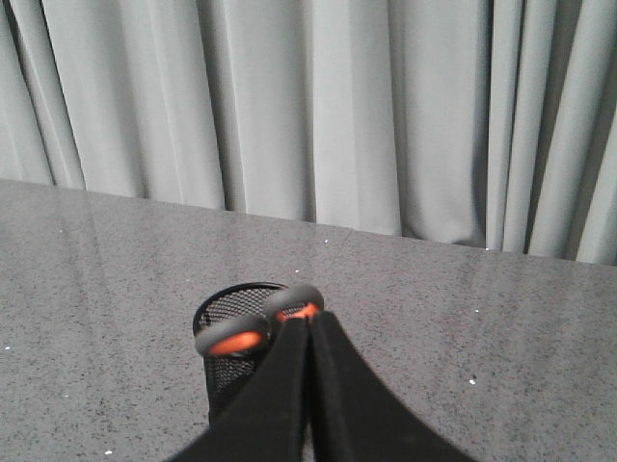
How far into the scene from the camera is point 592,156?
1.920 feet

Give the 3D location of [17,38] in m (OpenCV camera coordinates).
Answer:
(-0.476, -0.295, 0.768)

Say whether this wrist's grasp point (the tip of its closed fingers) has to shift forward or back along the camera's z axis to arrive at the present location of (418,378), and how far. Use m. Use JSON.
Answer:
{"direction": "forward", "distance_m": 0.305}

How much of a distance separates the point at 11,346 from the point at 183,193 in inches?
13.90

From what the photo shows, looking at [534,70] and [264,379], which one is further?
[534,70]

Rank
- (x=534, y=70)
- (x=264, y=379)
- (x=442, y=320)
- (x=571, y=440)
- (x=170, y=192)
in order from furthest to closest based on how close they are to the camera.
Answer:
(x=170, y=192)
(x=534, y=70)
(x=442, y=320)
(x=571, y=440)
(x=264, y=379)

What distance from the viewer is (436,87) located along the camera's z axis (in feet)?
1.98

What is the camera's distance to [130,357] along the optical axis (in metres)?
0.45

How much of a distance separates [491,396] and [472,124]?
1.117 ft

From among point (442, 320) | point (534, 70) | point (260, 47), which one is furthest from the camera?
point (260, 47)

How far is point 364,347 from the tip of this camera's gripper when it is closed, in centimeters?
35.8

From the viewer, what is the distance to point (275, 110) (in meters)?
0.66

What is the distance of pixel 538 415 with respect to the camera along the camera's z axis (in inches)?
15.16

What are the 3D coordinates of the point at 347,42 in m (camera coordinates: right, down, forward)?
(0.043, -0.216, 0.575)

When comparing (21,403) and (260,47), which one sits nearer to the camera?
(21,403)

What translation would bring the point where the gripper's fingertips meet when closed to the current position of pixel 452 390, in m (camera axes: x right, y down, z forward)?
(0.120, 0.114, 0.293)

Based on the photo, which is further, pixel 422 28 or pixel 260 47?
pixel 260 47

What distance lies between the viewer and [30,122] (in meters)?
0.81

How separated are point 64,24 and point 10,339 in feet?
1.54

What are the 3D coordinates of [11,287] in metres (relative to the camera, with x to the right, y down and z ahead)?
(-0.354, 0.078, 0.561)

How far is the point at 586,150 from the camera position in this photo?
1.903 ft

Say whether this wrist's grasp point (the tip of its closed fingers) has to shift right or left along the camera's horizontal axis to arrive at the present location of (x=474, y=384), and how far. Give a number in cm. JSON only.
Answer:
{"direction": "right", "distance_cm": 14.1}

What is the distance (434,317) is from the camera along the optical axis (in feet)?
1.65

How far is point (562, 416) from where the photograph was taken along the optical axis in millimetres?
384

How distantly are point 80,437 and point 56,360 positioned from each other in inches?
4.15

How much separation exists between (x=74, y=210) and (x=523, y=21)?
683 millimetres

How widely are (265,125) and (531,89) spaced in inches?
13.46
